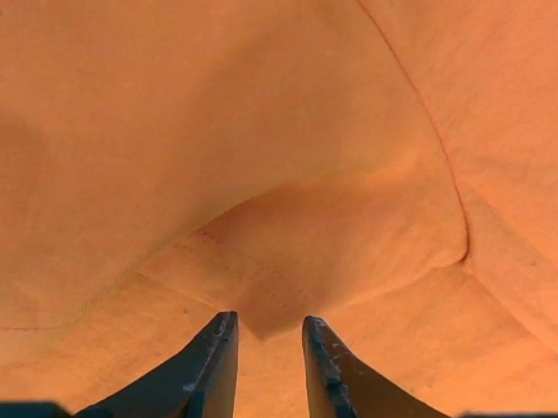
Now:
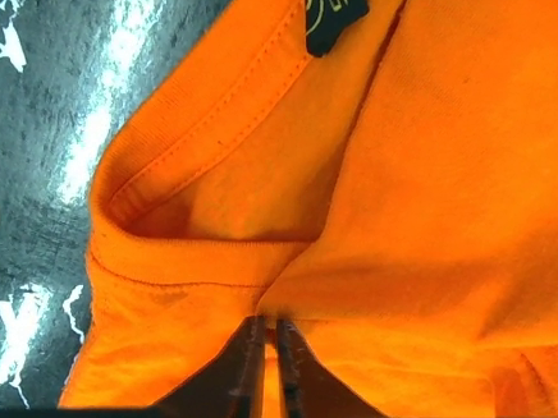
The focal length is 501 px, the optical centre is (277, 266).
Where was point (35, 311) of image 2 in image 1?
out of view
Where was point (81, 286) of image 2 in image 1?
out of view
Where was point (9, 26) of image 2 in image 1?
out of view
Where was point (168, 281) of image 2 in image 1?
out of view
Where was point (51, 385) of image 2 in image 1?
out of view
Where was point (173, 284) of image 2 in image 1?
out of view
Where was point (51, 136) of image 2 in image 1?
out of view
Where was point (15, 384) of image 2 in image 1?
out of view
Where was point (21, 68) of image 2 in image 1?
out of view
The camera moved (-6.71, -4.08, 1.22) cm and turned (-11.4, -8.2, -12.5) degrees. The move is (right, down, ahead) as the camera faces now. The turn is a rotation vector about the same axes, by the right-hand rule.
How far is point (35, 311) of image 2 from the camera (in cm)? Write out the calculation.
Match in image 1: out of view, so can't triangulate
Estimated depth ~ 16.2 cm
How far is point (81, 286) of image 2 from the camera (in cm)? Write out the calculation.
Match in image 1: out of view, so can't triangulate
Estimated depth ~ 15.6 cm
